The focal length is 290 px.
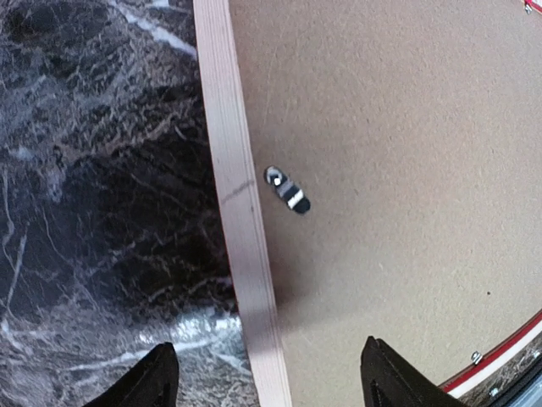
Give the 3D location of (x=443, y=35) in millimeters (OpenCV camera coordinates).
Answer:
(110, -103, 133)

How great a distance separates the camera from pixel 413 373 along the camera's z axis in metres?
0.06

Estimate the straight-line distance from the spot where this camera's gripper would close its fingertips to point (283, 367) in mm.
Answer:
34

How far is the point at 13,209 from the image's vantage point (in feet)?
0.35

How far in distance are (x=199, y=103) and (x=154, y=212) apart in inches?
2.03

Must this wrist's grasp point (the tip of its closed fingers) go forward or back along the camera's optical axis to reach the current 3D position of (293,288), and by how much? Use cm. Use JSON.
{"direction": "forward", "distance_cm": 3.1}

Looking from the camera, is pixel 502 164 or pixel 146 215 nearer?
pixel 146 215

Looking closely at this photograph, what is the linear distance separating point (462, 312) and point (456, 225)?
0.06m

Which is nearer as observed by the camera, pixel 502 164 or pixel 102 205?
pixel 102 205

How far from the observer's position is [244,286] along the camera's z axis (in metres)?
0.11

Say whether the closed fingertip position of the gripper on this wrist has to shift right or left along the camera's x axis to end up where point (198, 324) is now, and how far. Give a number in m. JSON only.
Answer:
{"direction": "left", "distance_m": 0.034}

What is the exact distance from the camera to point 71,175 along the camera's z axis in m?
0.11

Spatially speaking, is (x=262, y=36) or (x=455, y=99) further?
(x=455, y=99)

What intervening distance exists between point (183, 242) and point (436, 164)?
0.439ft

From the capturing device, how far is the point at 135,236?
0.395 feet

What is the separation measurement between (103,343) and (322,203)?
0.13m

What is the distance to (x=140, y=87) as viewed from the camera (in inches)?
4.53

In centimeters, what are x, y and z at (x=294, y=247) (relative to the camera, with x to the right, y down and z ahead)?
(1.3, 1.8, 12.3)

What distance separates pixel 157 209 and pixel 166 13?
94mm

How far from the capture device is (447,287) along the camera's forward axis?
0.14 meters

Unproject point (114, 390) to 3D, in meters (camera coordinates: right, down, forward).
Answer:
(-0.039, 0.049, 0.059)

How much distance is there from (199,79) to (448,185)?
13.9 centimetres

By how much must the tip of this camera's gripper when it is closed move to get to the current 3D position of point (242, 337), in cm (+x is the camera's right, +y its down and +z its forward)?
(-1.3, 1.2, 4.1)

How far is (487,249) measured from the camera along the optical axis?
0.15 meters

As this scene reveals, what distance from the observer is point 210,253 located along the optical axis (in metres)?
0.13
